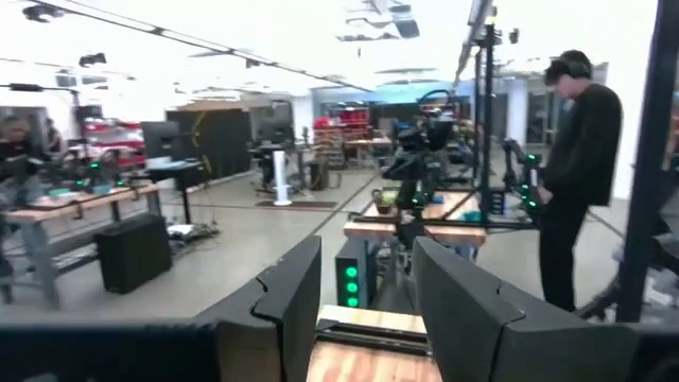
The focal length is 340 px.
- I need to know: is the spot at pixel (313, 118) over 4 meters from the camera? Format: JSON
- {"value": true}
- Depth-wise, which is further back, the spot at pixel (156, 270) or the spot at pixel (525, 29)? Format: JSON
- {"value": "spot at pixel (525, 29)"}
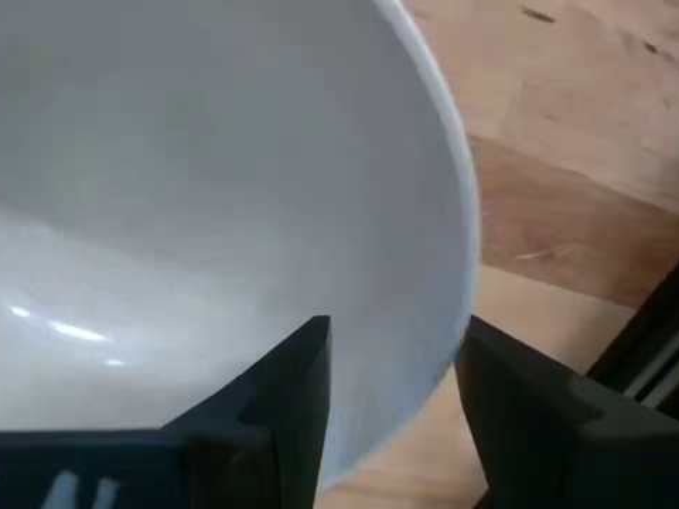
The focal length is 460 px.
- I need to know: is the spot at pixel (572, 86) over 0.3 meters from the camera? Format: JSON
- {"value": false}
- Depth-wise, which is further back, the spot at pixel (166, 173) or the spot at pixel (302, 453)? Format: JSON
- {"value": "spot at pixel (166, 173)"}
